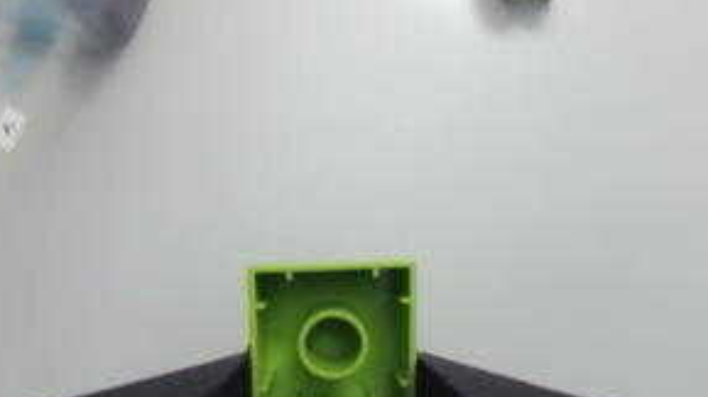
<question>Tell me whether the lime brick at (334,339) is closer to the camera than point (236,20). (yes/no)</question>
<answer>Yes.</answer>
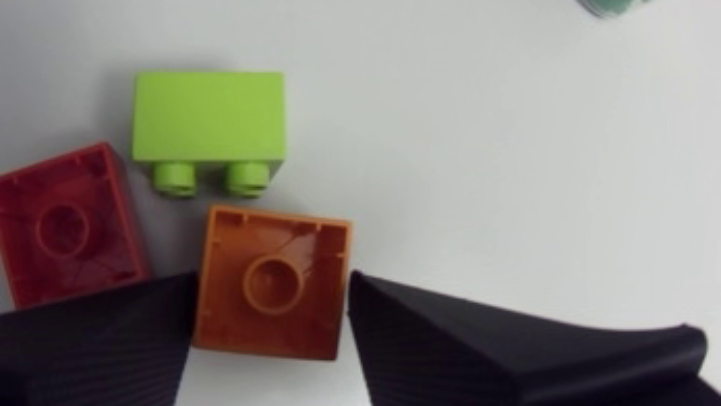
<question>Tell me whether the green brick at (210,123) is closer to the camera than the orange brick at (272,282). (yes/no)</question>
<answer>Yes.</answer>
